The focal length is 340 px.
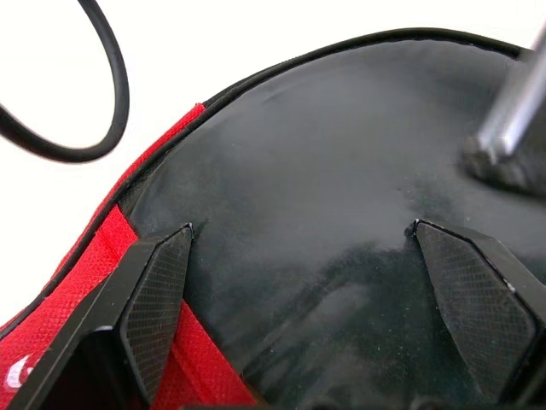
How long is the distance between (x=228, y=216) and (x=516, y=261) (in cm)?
7.7

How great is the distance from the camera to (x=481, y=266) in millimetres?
72

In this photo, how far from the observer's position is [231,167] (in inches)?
4.64

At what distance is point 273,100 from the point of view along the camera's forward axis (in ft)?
0.430

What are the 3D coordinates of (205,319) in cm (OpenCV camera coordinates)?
(-1.8, 3.2, 9.3)

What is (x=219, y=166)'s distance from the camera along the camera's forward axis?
0.118 metres

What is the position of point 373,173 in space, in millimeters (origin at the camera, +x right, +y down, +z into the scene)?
(35, -10, 113)

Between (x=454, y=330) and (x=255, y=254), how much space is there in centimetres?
5.6

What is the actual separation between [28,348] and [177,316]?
0.044 m

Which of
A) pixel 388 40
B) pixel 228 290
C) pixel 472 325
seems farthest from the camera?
pixel 388 40

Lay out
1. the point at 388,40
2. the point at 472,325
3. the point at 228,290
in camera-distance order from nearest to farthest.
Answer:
1. the point at 472,325
2. the point at 228,290
3. the point at 388,40

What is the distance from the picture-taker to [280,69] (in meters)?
0.140

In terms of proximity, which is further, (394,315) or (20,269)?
(20,269)

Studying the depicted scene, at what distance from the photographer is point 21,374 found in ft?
0.301

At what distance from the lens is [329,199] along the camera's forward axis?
11.0 centimetres

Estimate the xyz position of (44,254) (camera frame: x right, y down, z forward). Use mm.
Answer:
(-87, 20, 128)

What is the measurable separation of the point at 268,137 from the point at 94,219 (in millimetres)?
66

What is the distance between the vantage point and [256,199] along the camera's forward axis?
0.368ft

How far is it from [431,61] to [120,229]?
127 millimetres

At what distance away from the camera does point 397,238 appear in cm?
10.3

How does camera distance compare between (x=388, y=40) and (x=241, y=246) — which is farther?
(x=388, y=40)

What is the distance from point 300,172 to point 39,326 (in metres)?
0.090

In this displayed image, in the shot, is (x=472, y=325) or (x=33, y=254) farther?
(x=33, y=254)
